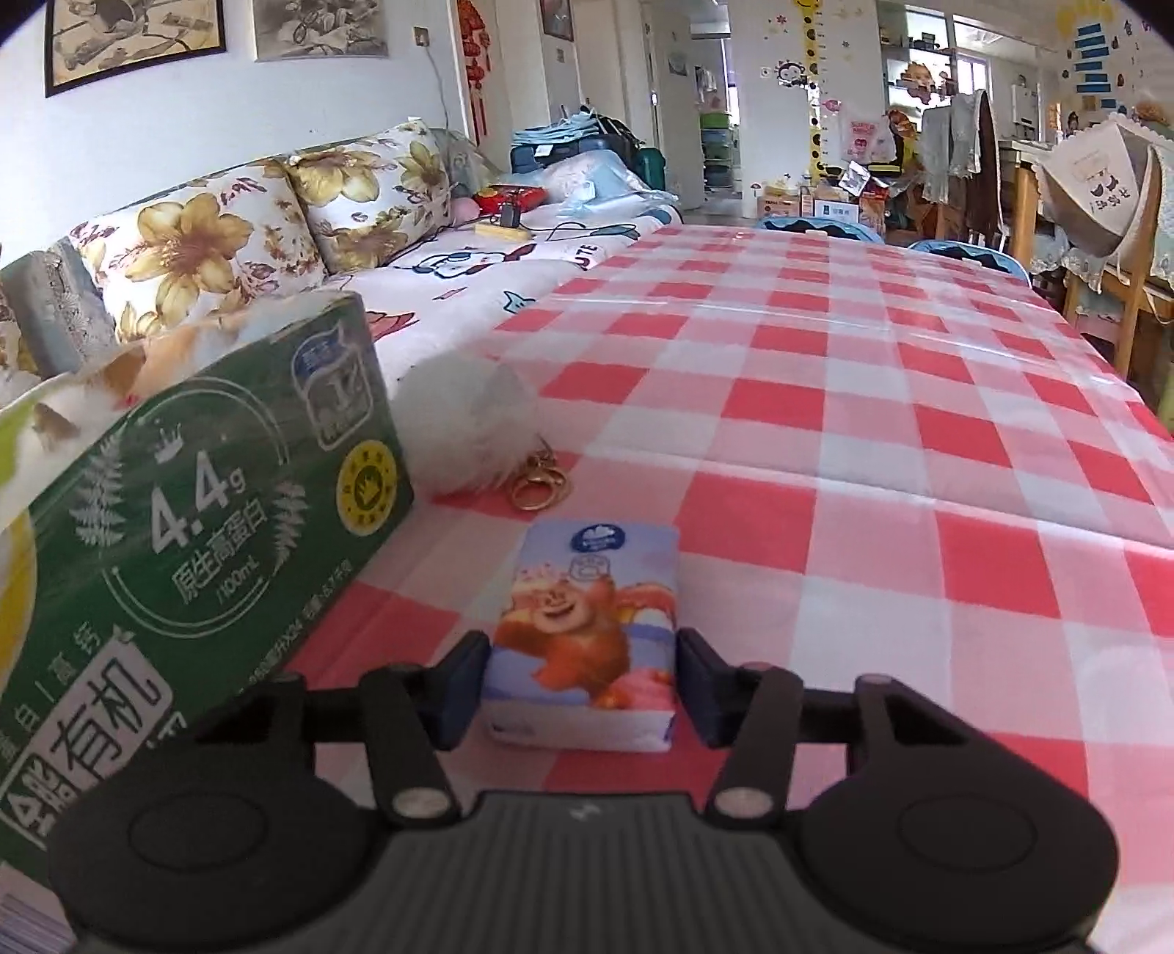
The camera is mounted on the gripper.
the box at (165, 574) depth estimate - 11 cm.
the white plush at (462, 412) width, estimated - 6 cm.
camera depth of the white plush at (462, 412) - 20 cm.
